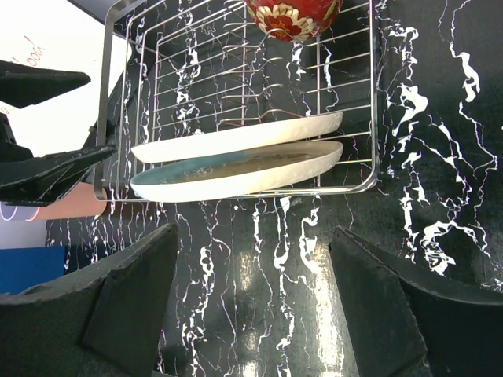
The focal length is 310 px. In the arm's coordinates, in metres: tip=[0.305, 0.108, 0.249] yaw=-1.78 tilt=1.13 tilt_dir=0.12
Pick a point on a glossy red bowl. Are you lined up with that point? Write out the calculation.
Glossy red bowl: at (288, 20)
Going straight down, the gripper lands at: (372, 236)
Error right in the image ≈ -0.047 m
Error up in the image ≈ 0.227 m
Image right, in the arm's axes = (cos(yaw), sin(yaw)) = (cos(-1.78), sin(-1.78)) = (-0.208, -0.978)
Image up, in the arm's axes = (-sin(yaw), cos(yaw)) = (0.978, -0.208)
Move = error right × image right + error up × image up = -0.047 × (-0.208, -0.978) + 0.227 × (0.978, -0.208) = (0.232, -0.001) m
Target = tip + move = (0.305, 0.108) + (0.232, -0.001) = (0.537, 0.107) m
Length of the move = √(0.232² + (-0.001)²) = 0.232 m
Lined up (within 0.02 m)? 0.232 ≥ 0.02, so no
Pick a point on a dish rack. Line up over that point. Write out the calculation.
Dish rack: at (205, 72)
Going straight down, the gripper lands at: (372, 236)
Error right in the image ≈ -0.244 m
Error up in the image ≈ 0.271 m
Image right, in the arm's axes = (cos(yaw), sin(yaw)) = (cos(-1.78), sin(-1.78)) = (-0.208, -0.978)
Image up, in the arm's axes = (-sin(yaw), cos(yaw)) = (0.978, -0.208)
Move = error right × image right + error up × image up = -0.244 × (-0.208, -0.978) + 0.271 × (0.978, -0.208) = (0.316, 0.182) m
Target = tip + move = (0.305, 0.108) + (0.316, 0.182) = (0.621, 0.290) m
Length of the move = √(0.316² + 0.182²) = 0.365 m
Lined up before moving (within 0.02 m)? 0.365 ≥ 0.02, so no
